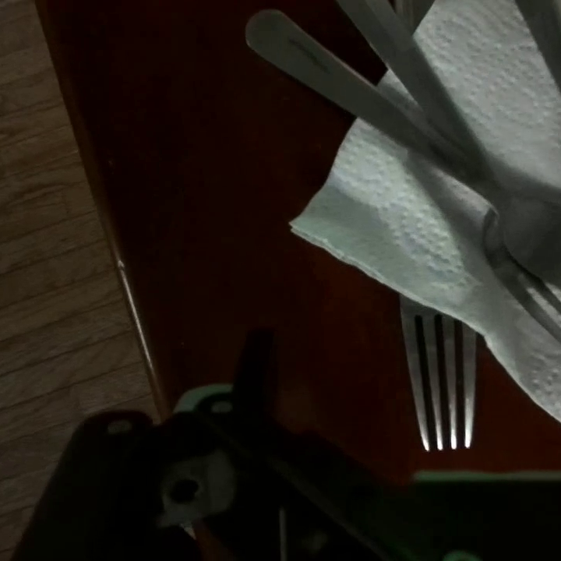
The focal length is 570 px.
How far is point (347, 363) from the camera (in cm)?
21.5
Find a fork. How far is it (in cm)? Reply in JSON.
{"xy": [440, 351], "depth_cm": 21.3}
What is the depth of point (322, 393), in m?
0.21
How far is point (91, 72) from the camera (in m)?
0.23
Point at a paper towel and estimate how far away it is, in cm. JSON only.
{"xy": [392, 215], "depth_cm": 21.3}
